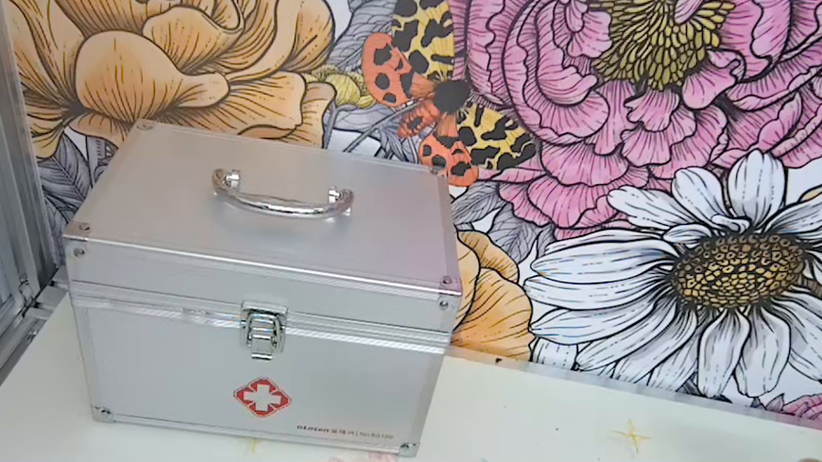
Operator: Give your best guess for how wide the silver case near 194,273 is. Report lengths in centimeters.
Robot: 24.7 cm
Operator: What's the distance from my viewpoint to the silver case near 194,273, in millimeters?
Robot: 404 mm
